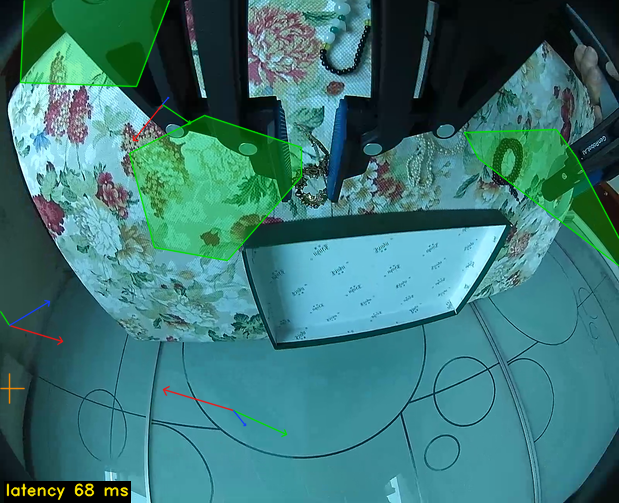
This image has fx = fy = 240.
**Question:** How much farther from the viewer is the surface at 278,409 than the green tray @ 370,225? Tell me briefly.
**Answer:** Roughly 4.7 in.

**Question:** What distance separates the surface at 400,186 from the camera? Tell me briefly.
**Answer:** About 8.7 in from the camera.

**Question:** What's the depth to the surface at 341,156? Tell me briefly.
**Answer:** Depth: 3.3 in.

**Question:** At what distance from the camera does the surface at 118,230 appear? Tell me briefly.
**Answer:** Maybe 8.3 in.

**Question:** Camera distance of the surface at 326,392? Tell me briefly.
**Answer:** The camera is 14.3 in from the surface at 326,392.

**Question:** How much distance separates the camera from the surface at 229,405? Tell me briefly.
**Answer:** 13.5 in or so.

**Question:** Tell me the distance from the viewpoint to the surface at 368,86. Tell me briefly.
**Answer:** 6.0 in.

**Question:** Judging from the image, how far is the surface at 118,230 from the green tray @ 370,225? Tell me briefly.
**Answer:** Roughly 11.0 in in a straight line.

